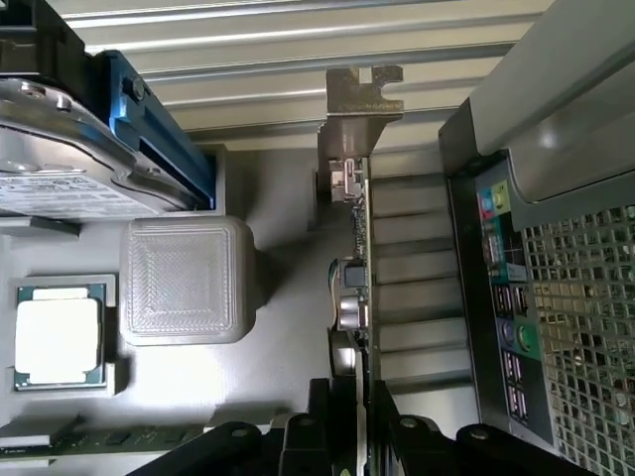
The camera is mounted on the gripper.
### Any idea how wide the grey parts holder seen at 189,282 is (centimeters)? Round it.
3

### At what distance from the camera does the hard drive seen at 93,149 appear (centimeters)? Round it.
11

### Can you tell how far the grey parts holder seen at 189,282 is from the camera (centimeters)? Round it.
9

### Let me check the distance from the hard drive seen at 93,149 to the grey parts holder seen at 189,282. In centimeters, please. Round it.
5

